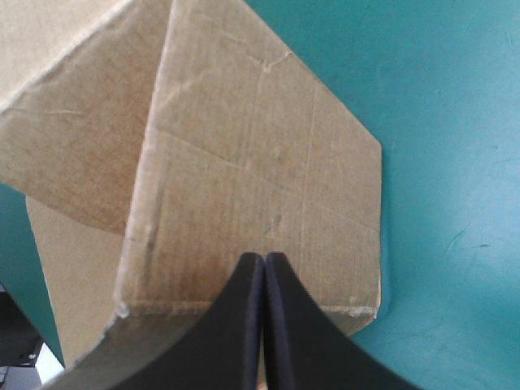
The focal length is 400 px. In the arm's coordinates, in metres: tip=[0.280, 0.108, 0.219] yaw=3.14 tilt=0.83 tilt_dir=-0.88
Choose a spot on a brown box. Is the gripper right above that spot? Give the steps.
Brown box: pixel (261, 162)
Going straight down, the gripper lands at: (399, 281)
Offset right in the picture ≈ -0.009 m
Offset up in the picture ≈ 0.042 m
Picture right, in the arm's axes = (cos(yaw), sin(yaw)) = (cos(3.14), sin(3.14)) = (-1.000, 0.002)
Picture up, in the arm's axes = (-sin(yaw), cos(yaw)) = (-0.002, -1.000)
Move = offset right × picture right + offset up × picture up = -0.009 × (-1.000, 0.002) + 0.042 × (-0.002, -1.000) = (0.009, -0.042) m
Target = tip + move = (0.280, 0.108) + (0.009, -0.042) = (0.289, 0.066) m
Distance to move = √(0.009² + (-0.042)²) = 0.043 m
Lined up (within 0.02 m)? 0.043 ≥ 0.02, so no
